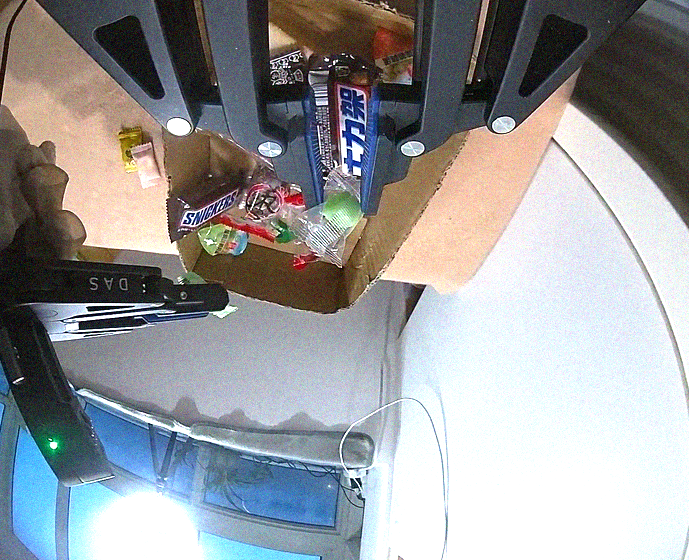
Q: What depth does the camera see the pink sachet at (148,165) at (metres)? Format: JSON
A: {"value_m": 0.228}
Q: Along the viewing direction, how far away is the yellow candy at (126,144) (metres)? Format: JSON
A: {"value_m": 0.205}
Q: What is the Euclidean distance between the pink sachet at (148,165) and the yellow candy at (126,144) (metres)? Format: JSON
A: {"value_m": 0.033}
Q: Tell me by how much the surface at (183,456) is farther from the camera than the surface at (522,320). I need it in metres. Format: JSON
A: {"value_m": 0.371}
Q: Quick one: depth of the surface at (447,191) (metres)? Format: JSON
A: {"value_m": 0.252}
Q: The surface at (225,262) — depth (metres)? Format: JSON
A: {"value_m": 0.291}
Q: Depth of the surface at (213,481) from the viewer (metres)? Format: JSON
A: {"value_m": 0.948}
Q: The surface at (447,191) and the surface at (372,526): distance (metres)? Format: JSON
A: {"value_m": 0.771}
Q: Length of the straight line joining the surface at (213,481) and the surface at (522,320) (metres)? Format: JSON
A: {"value_m": 1.282}
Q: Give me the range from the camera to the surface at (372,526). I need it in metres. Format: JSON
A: {"value_m": 0.567}
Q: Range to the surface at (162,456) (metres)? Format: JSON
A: {"value_m": 0.600}
